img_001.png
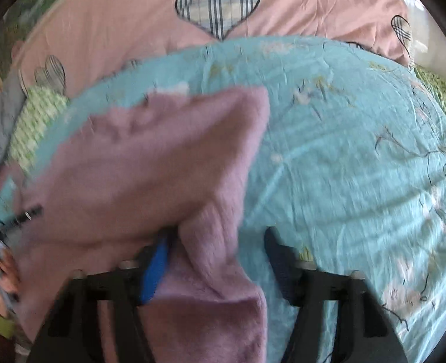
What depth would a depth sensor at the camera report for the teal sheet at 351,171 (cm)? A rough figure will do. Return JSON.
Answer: {"answer_cm": 14}
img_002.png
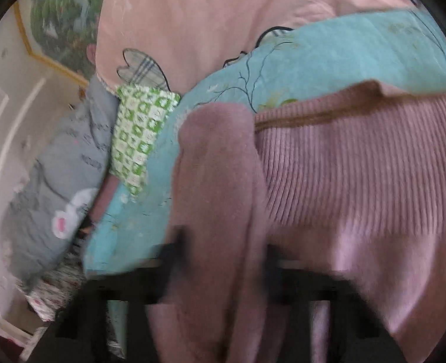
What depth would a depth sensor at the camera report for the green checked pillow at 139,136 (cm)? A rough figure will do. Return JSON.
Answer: {"answer_cm": 48}
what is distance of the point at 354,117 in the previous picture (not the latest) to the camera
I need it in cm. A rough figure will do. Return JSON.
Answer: {"answer_cm": 17}
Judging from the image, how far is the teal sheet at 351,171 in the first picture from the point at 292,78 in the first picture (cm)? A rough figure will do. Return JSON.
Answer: {"answer_cm": 16}
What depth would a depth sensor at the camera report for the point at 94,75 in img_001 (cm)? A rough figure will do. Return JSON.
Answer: {"answer_cm": 38}
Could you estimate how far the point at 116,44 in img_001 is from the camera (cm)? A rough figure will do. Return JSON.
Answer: {"answer_cm": 31}
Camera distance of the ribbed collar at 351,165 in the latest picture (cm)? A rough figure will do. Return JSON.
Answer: {"answer_cm": 9}
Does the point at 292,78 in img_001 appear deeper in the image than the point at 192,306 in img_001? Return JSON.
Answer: {"answer": true}
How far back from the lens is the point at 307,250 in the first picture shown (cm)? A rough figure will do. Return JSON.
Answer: {"answer_cm": 11}
